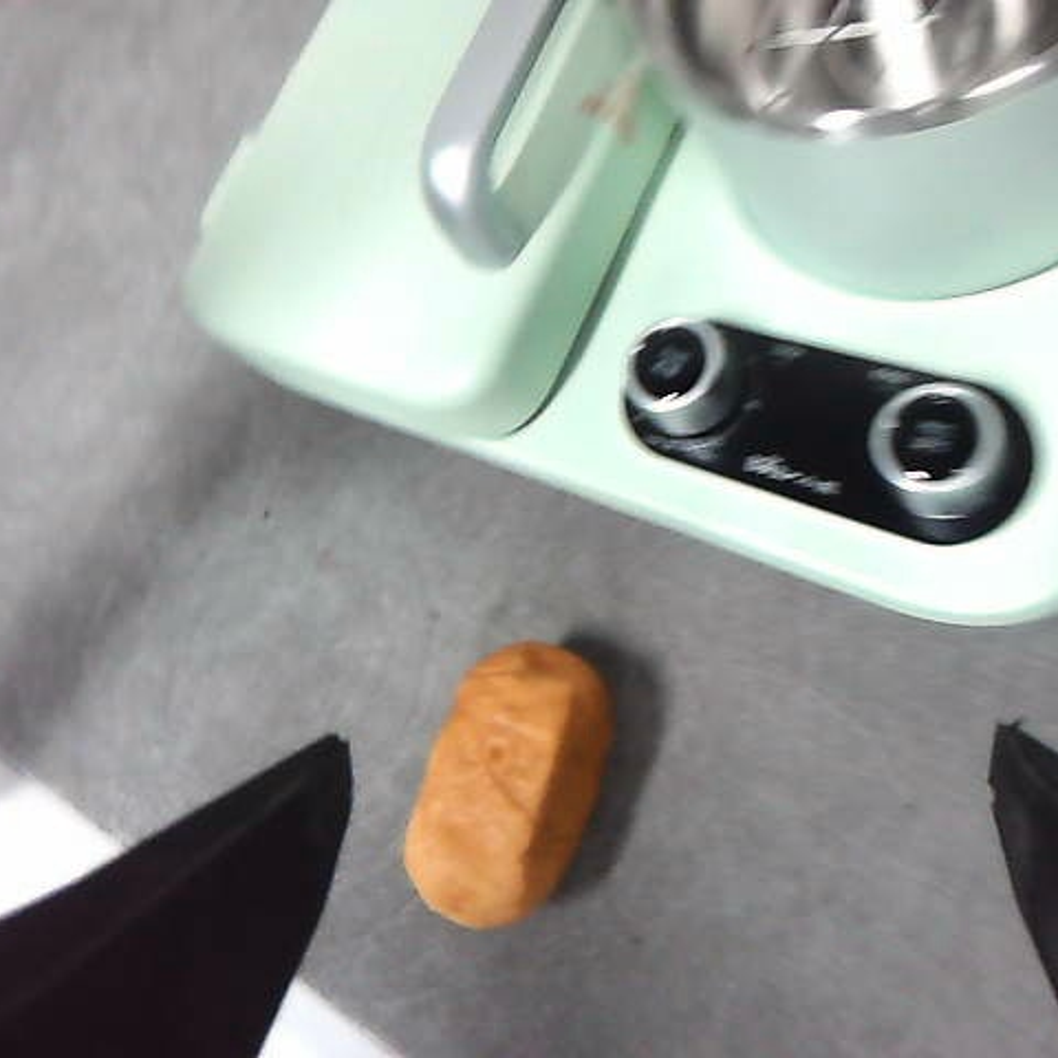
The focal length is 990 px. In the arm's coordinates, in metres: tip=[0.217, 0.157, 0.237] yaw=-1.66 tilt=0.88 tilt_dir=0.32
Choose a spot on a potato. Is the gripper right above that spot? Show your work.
Potato: at (508, 794)
Where the gripper would land: (970, 884)
Gap right in the image ≈ -0.132 m
Gap up in the image ≈ 0.025 m
Image right, in the arm's axes = (cos(yaw), sin(yaw)) = (cos(-1.66), sin(-1.66)) = (-0.089, -0.996)
Image up, in the arm's axes = (-sin(yaw), cos(yaw)) = (0.996, -0.089)
Move = gap right × image right + gap up × image up = -0.132 × (-0.089, -0.996) + 0.025 × (0.996, -0.089) = (0.037, 0.129) m
Goal = tip + move = (0.217, 0.157) + (0.037, 0.129) = (0.254, 0.286) m
Length of the move = √(0.037² + 0.129²) = 0.134 m
Lined up (within 0.02 m)? 0.134 ≥ 0.02, so no
